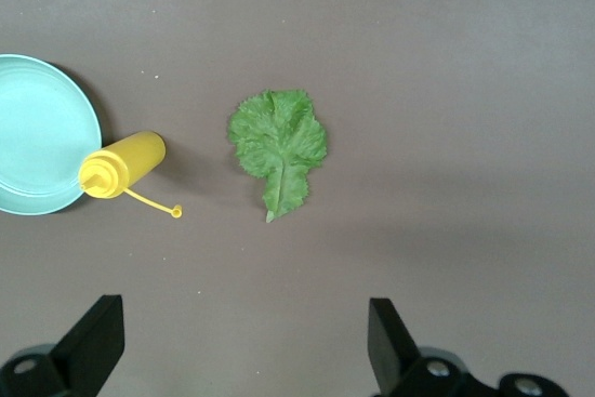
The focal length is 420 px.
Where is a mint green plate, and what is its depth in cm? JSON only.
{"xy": [16, 123], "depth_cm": 51.8}
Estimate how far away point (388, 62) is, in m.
0.508
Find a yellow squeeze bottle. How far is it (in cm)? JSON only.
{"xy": [113, 169], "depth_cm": 38.8}
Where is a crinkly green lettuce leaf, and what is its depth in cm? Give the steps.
Position in the image: (278, 137)
Opposite edges: (258, 95), (306, 197)
Apparent size = √((306 − 258)² + (197 − 95)²) = 113 px
Real size ≈ 14.3 cm
Depth = focal length × real size / apparent size = 420 × 14.3 / 113 = 53.2 cm
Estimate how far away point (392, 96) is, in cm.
51.7
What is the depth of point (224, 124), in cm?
52.5
